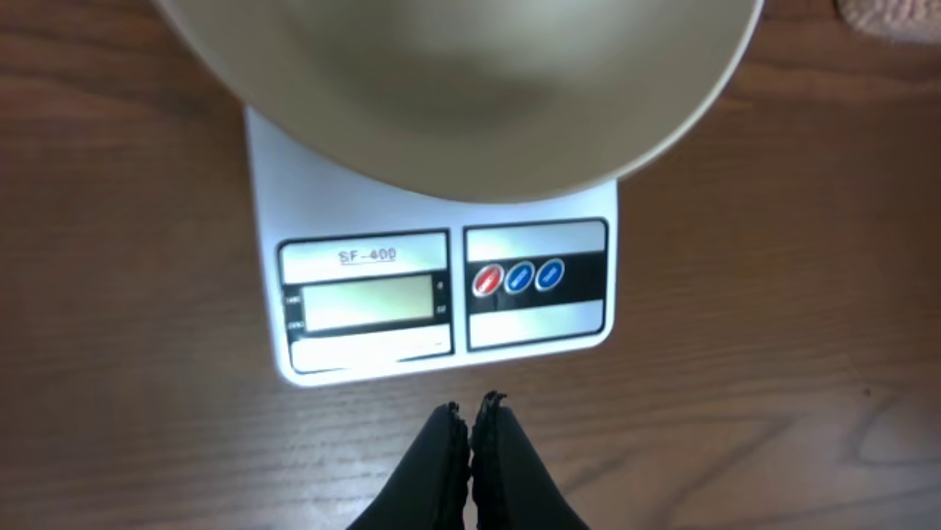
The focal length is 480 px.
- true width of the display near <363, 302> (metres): 0.02
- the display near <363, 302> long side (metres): 0.05
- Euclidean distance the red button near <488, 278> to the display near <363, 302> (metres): 0.05
